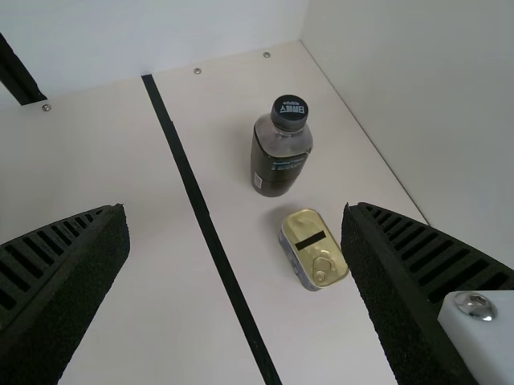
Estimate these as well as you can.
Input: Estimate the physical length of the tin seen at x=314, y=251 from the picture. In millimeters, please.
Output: 100 mm
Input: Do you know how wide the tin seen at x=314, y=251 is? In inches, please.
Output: 2.5 in
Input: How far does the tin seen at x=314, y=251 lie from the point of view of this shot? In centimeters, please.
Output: 39.8 cm
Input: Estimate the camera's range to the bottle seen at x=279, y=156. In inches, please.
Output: 14.5 in
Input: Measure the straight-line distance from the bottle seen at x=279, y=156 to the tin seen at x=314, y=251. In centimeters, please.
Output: 12.9 cm
